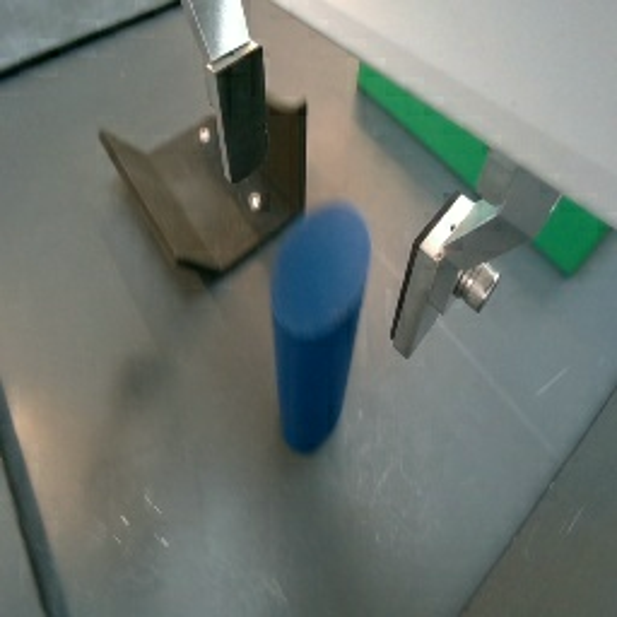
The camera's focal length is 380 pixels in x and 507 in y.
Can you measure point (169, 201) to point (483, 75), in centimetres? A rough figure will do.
26 centimetres
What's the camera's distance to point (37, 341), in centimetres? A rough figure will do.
25 centimetres
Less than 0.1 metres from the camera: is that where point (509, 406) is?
No
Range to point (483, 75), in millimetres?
66 millimetres
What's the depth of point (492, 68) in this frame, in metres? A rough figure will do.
0.06 metres
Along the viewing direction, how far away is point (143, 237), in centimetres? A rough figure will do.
29 centimetres
